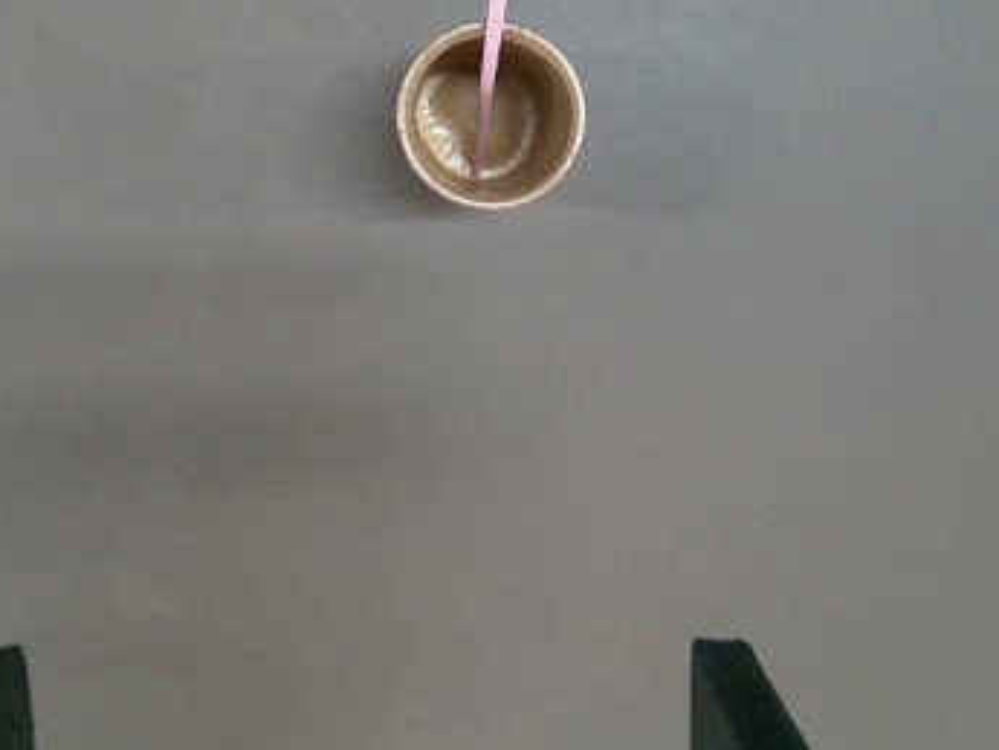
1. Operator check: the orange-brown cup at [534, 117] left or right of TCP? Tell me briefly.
The orange-brown cup at [534, 117] lies to the gripper's right.
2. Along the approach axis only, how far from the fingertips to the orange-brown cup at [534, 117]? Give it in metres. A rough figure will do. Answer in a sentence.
To be level with the orange-brown cup at [534, 117], the gripper must still advance 0.42 m.
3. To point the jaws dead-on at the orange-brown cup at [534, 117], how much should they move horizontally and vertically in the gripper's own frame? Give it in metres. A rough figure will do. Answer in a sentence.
It's 0.07 m to the right and 0.08 m up in the gripper's frame.
